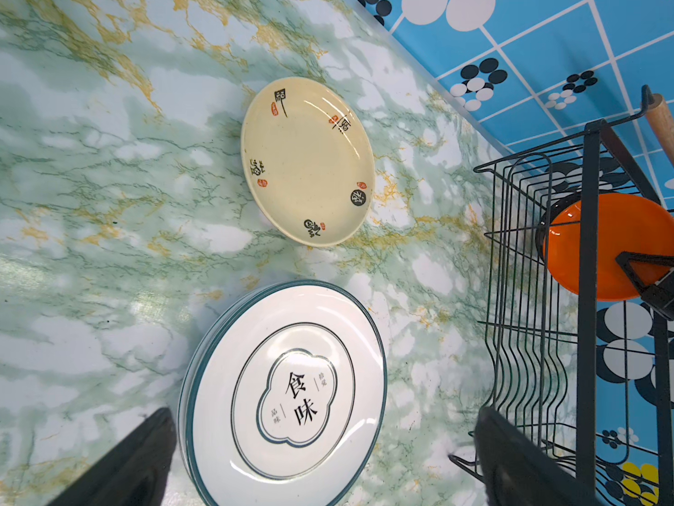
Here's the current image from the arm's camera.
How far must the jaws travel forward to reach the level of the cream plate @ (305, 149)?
258 millimetres forward.
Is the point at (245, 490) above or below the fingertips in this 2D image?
In the 2D image, the point at (245, 490) is below the fingertips.
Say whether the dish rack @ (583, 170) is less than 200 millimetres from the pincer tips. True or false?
False
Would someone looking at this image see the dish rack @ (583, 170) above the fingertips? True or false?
True.
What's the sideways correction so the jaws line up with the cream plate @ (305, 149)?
Approximately 13 millimetres left.
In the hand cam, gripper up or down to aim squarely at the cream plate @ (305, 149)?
Up in the wrist-cam view.
